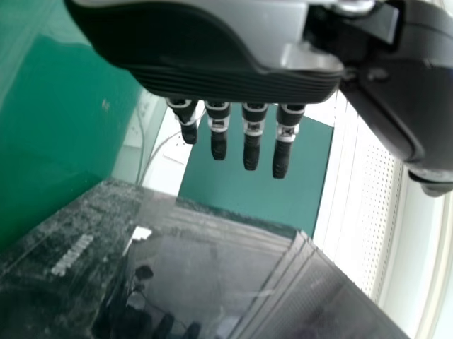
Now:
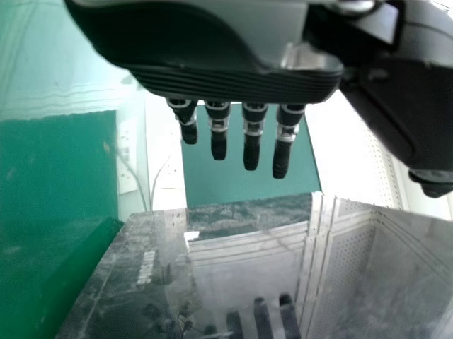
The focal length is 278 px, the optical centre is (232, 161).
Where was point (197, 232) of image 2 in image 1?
[149, 232]
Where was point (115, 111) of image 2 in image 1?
hidden
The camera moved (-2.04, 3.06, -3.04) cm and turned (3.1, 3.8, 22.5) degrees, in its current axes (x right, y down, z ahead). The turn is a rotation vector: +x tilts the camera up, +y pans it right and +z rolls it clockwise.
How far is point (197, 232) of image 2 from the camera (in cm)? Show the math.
In image 1: (149, 232)
Lens distortion: small
Corrected for the turn = (149, 232) rotated by (-3.1, -3.8, -22.5) degrees = (165, 281)
Shift in y = 281 - 232 = 49 px
Pixels from centre = 281 - 161 = 120 px
Depth = (focal length * move down - pixels from centre * move ahead) / shift = (278 * 3.06 - 120 * (-3.04)) / 49 = (850.68 - (-364.8)) / 49 = 1215.48 / 49 = 24.8 cm
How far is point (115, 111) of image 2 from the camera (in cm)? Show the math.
In image 1: hidden, so can't triangulate
Depth ≈ 36.2 cm
